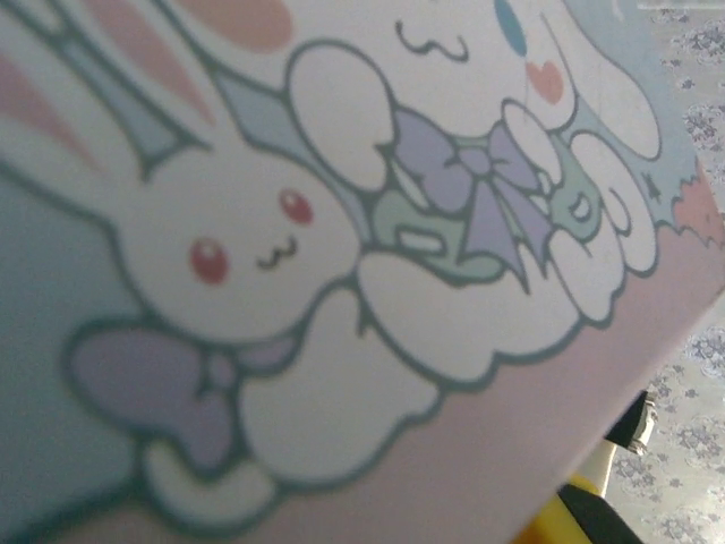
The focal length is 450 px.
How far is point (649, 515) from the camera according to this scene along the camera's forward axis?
56.7cm

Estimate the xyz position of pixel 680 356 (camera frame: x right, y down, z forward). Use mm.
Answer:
(406, 109, 572)

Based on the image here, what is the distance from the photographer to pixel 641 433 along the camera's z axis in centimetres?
17.5

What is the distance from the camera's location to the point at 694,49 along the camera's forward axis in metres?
0.591

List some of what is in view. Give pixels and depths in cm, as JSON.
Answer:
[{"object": "padlock", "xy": [637, 422], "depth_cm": 17.2}]

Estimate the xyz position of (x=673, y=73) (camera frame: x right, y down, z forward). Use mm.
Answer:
(415, -271, 597)

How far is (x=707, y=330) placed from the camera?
56.6 cm

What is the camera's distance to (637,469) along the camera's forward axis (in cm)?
57.5

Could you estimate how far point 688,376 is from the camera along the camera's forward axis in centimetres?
56.8

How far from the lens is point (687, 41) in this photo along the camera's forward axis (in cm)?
59.4

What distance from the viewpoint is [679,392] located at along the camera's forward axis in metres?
0.569
